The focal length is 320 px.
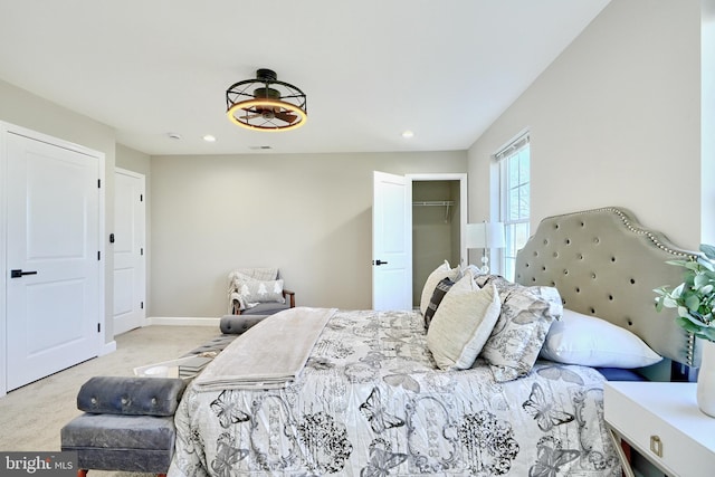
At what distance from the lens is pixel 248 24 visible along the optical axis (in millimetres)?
1881

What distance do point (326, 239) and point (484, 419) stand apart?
11.5 feet

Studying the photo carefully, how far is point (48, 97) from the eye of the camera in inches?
114

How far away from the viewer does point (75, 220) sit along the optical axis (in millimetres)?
3232

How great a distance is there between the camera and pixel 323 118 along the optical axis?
3354mm

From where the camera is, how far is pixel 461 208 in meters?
4.46

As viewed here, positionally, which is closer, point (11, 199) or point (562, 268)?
point (562, 268)

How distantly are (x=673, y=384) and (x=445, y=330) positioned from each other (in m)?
0.87

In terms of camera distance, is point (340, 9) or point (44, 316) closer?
point (340, 9)

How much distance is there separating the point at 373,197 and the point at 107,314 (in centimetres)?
333

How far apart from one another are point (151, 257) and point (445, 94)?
4.58 m

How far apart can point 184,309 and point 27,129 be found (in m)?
2.84

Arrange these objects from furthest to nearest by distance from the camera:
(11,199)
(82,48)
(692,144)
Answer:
(11,199) > (82,48) > (692,144)

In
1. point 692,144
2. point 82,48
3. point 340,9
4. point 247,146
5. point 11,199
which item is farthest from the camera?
point 247,146

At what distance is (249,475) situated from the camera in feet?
4.48

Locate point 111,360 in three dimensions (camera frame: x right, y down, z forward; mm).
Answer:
(-2586, 1278, 3383)

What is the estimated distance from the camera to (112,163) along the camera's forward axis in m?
3.69

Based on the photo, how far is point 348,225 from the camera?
15.2 ft

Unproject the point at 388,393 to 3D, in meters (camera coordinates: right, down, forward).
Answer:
(0.13, 0.67, 1.39)

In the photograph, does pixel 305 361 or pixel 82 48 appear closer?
pixel 305 361

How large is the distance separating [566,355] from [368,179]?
3.56m

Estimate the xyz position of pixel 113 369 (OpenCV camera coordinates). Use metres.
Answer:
(-2.38, 1.27, 3.14)

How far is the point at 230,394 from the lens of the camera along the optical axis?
1420mm
